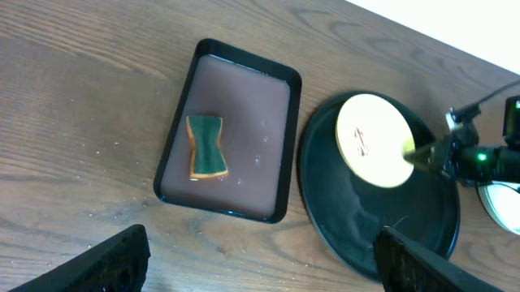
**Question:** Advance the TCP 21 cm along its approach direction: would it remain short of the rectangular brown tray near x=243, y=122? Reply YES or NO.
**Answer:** YES

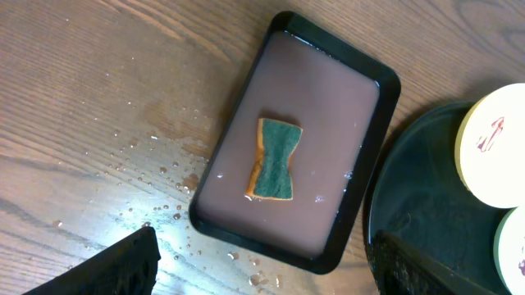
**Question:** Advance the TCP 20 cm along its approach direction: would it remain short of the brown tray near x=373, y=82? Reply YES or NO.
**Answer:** YES

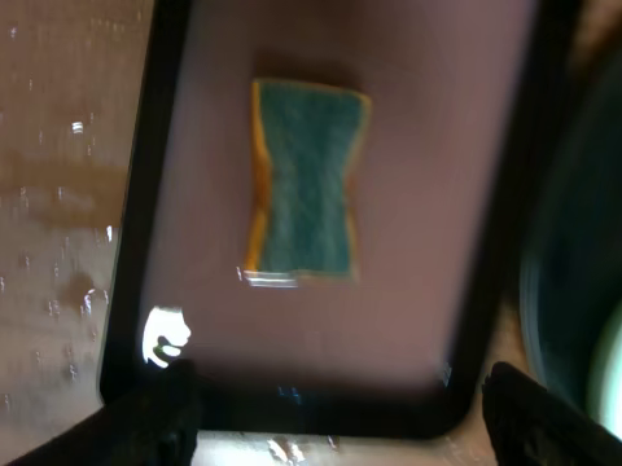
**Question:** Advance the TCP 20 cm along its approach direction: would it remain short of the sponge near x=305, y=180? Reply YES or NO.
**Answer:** NO

